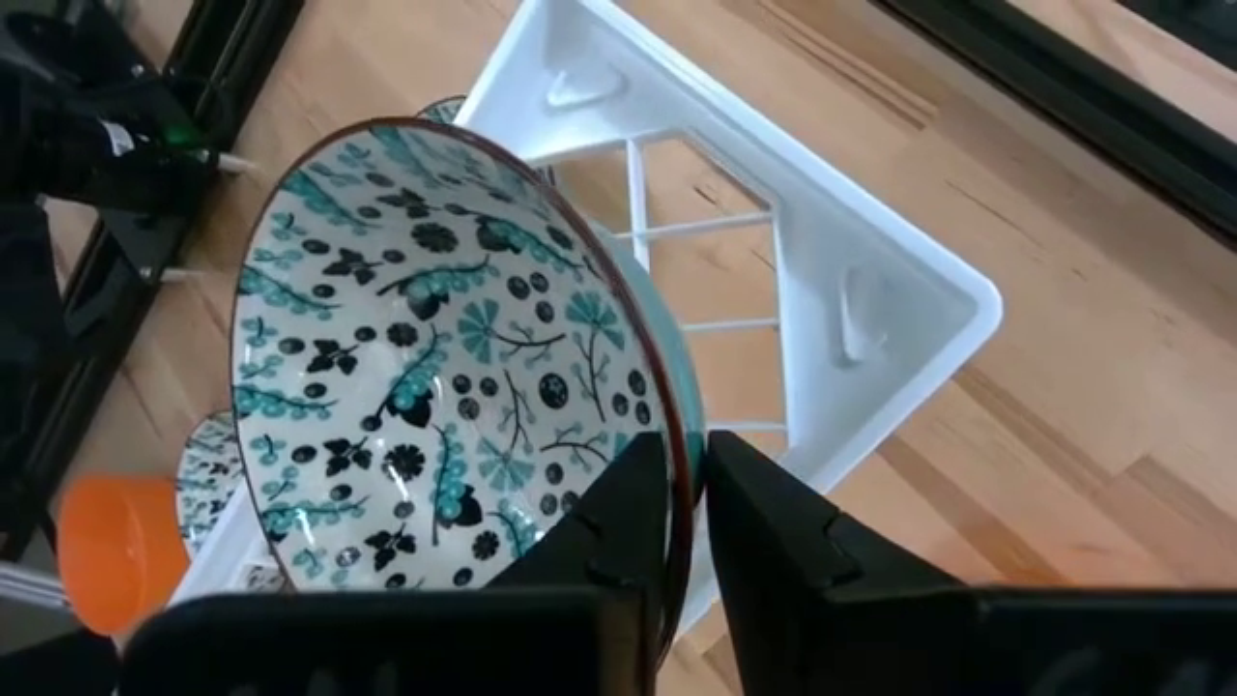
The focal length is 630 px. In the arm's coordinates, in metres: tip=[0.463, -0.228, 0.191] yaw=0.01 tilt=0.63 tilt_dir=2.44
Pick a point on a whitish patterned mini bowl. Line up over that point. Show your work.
Whitish patterned mini bowl: at (453, 377)
Going straight down, the gripper lands at: (863, 408)
Offset right in the image ~ -0.071 m
Offset up in the image ~ 0.014 m
Image right, in the arm's axes = (cos(yaw), sin(yaw)) = (cos(0.01), sin(0.01)) = (1.000, 0.010)
Image up, in the arm's axes = (-sin(yaw), cos(yaw)) = (-0.010, 1.000)
Move = offset right * image right + offset up * image up = -0.071 * (1.000, 0.010) + 0.014 * (-0.010, 1.000) = (-0.071, 0.013) m
Target = tip + move = (0.463, -0.228) + (-0.071, 0.013) = (0.392, -0.215) m
Distance to move = sqrt((-0.071)**2 + 0.013**2) = 0.072 m
Lined up before moving (within 0.02 m)? 0.072 >= 0.02, so no
